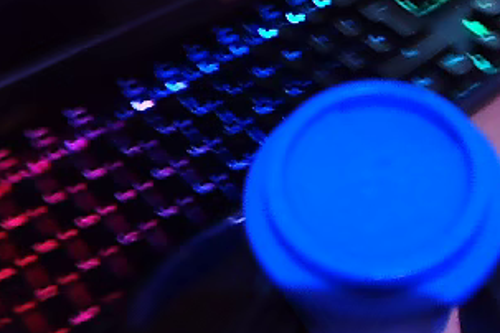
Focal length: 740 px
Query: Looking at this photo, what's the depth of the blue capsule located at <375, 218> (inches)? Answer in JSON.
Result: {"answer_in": 3.8}
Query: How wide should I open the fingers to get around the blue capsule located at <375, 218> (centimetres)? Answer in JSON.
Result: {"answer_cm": 3.4}
